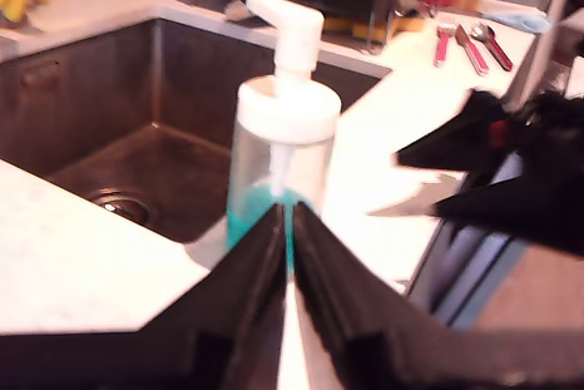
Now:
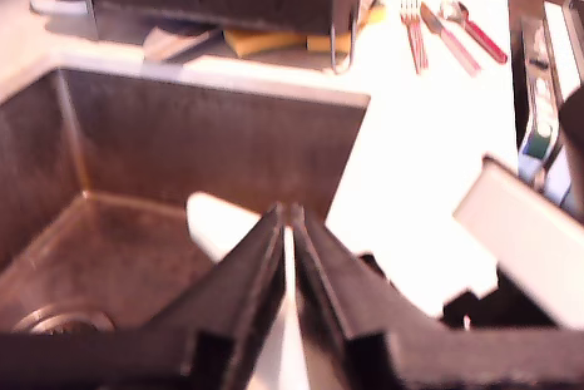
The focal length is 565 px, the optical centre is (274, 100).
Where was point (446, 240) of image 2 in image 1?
hidden
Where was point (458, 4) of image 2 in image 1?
[487, 27]
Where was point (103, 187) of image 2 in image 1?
[169, 122]
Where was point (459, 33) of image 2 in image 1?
[481, 47]
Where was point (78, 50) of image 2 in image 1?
[176, 7]
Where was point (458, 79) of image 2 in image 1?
[465, 74]
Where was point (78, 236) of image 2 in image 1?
[143, 151]
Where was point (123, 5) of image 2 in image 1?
out of view
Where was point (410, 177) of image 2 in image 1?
[401, 115]
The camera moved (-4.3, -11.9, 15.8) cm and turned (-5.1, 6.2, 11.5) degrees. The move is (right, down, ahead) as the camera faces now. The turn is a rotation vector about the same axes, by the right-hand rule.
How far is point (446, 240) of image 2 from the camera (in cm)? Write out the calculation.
In image 1: hidden, so can't triangulate
Depth ≈ 38.6 cm
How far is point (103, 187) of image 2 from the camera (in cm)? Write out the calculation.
In image 1: (169, 122)
Lens distortion: small
With the camera's turn undone = (169, 122) rotated by (5.1, -6.2, -11.5) degrees = (106, 99)
Parallax in y = 99 - 187 = -88 px
Pixels from centre = 99 - 100 = -1 px
Depth = (focal length * move down - pixels from centre * move ahead) / parallax = (565 * (-11.9) - (-1) * 15.8) / (-88) = (-6723.5 - (-15.8)) / (-88) = -6707.7 / (-88) = 76.2 cm
